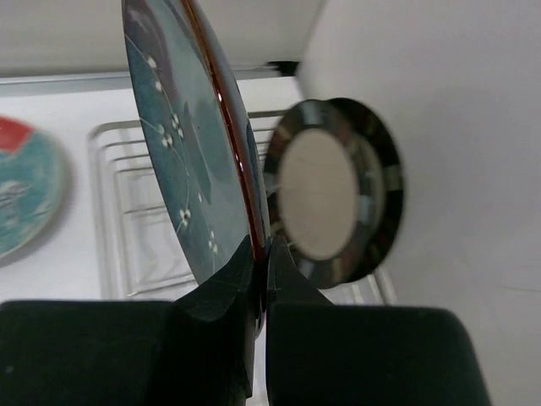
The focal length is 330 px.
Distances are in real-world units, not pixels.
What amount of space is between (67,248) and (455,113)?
0.49 metres

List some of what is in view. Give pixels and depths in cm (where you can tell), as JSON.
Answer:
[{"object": "silver wire dish rack", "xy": [127, 211]}, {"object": "speckled dark teal plate", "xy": [177, 145], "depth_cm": 21.3}]

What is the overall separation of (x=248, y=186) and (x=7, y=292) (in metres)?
0.43

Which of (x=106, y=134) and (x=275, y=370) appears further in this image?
(x=106, y=134)

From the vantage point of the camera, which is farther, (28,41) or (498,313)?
(28,41)

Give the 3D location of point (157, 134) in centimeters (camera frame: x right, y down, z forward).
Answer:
(-8.7, -4.8, 24.0)

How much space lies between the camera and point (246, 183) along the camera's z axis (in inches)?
4.40

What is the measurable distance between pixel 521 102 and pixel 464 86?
0.06 metres

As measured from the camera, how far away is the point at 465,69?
1.060 feet

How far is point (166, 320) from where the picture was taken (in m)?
0.03

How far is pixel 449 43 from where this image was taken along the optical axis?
0.33 m

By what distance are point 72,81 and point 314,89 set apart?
406mm

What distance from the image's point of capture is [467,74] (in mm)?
321

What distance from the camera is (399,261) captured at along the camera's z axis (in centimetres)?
47.2

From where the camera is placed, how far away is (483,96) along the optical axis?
0.31 meters

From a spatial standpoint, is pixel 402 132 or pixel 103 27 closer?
pixel 402 132

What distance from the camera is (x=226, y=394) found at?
67 mm

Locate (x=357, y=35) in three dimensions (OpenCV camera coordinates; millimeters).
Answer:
(114, -235, 470)
